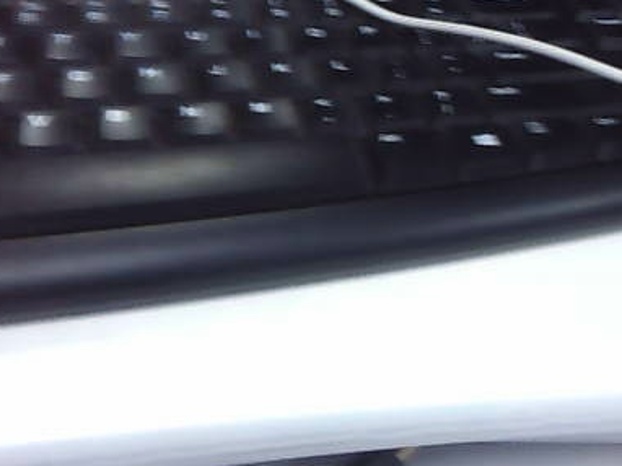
Q: the surface at x=603, y=119 further than 4 inches from cam
(Y/N)
A: Y
Q: Which sits further from the lens, the long black keyboard near x=199, y=98 or the surface at x=614, y=351? Tell me briefly.
A: It would be the long black keyboard near x=199, y=98.
Q: Estimate the distance that separates the long black keyboard near x=199, y=98 and the surface at x=401, y=395. In inches, please. Tell me briefly.
A: ~4.0 inches
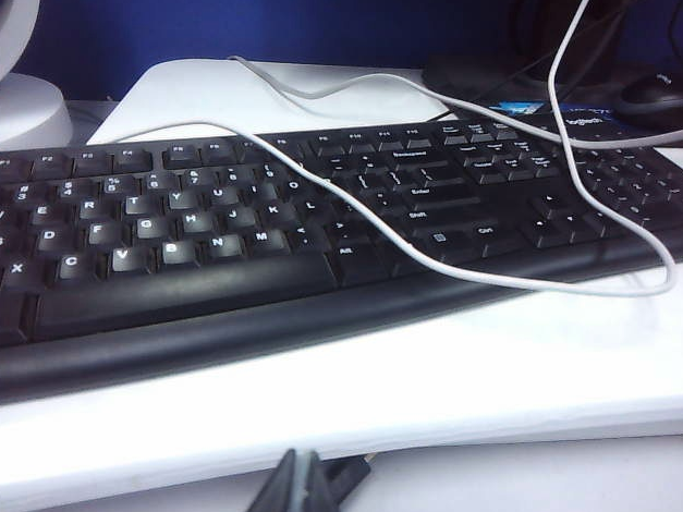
Q: the surface at x=109, y=436 further than 14 inches from cam
(Y/N)
A: N
Q: Which sits further from the lens, the black keyboard near x=210, y=234 or the surface at x=34, y=120? Tell me briefly.
A: It would be the surface at x=34, y=120.
Q: Estimate the distance that separates the surface at x=328, y=97 and the black keyboard near x=210, y=234. In inches, please. Tell me briefly.
A: ~10.5 inches
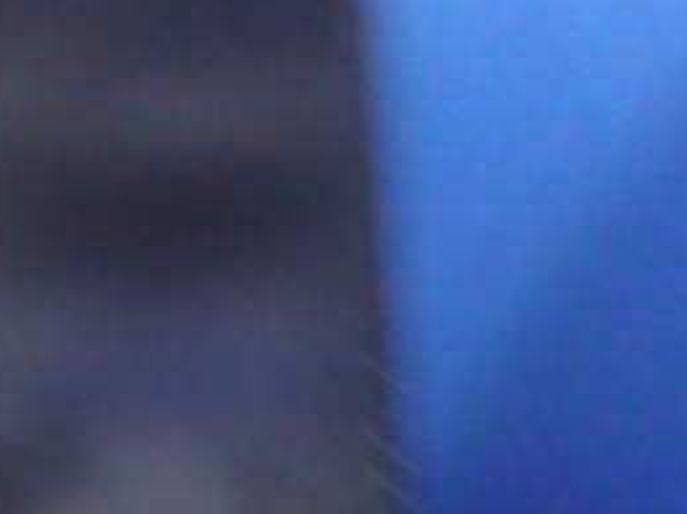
Q: the surface at x=523, y=449 further than 10 inches from cam
(Y/N)
A: Y
Q: Which sits further from the lens, the surface at x=604, y=410 or the surface at x=40, y=17? Tell me briefly.
A: It would be the surface at x=604, y=410.
Q: Estimate the distance that separates the surface at x=604, y=410 and the surface at x=352, y=79. In inches, please. Tell me briefly.
A: ~10.8 inches
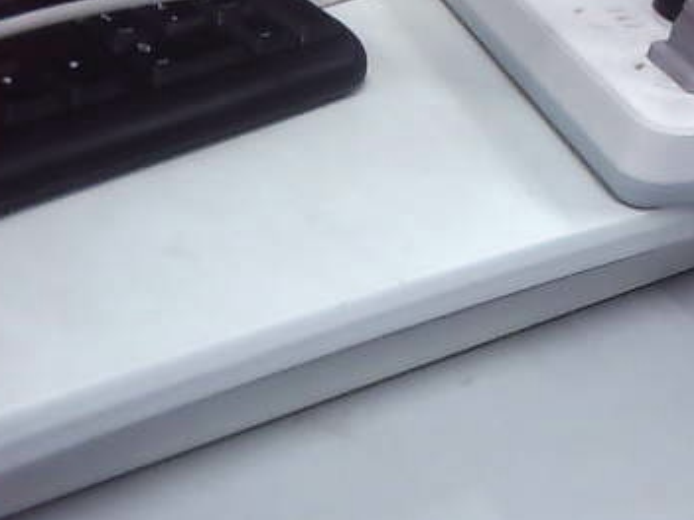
Q: the surface at x=661, y=369 further than 8 inches from cam
(Y/N)
A: Y
Q: Estimate the distance that separates the surface at x=661, y=369 and the socket near x=639, y=56. In inches, please. Tell me briefly.
A: ~3.9 inches
